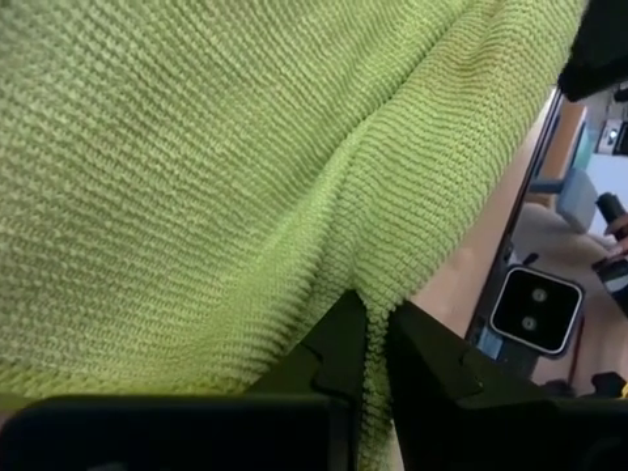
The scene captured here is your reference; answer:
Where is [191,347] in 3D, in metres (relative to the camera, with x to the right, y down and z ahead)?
(-0.030, 0.028, 0.106)

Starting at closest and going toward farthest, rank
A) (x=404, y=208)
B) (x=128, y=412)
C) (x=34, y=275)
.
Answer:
(x=128, y=412), (x=34, y=275), (x=404, y=208)

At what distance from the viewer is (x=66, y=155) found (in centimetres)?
8.4

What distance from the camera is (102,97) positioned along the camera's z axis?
8.5 cm

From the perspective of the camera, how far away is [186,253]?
0.106 meters

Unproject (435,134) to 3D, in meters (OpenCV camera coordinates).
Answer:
(0.034, -0.028, 0.116)

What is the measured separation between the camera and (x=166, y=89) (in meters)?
0.093

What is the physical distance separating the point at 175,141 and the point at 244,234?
0.098 feet

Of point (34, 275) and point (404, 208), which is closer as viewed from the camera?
point (34, 275)

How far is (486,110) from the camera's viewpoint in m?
0.116

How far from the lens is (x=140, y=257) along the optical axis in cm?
9.9

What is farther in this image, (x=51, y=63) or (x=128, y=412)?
(x=51, y=63)

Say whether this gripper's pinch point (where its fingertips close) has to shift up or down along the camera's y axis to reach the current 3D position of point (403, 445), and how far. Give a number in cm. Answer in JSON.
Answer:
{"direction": "down", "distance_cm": 2.1}

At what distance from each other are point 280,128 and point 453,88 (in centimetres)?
5.2

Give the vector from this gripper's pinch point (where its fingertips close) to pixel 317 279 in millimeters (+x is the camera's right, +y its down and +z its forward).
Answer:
(-16, -9, 1)

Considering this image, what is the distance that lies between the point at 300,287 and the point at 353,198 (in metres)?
0.028

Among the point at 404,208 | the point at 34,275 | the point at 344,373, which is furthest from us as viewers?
the point at 404,208

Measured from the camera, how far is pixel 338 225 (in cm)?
11.4

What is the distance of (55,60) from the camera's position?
0.263 ft

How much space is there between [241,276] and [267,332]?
0.78 inches

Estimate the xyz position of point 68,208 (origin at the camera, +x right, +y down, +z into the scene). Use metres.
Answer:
(-0.048, -0.005, 0.086)

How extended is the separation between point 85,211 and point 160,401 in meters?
0.065

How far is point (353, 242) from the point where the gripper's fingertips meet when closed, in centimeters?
2.0

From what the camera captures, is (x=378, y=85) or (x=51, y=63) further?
(x=378, y=85)

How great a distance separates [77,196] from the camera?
87mm

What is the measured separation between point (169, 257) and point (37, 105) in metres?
0.040

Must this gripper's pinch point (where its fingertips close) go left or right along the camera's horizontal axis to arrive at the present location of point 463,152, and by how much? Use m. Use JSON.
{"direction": "right", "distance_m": 0.023}
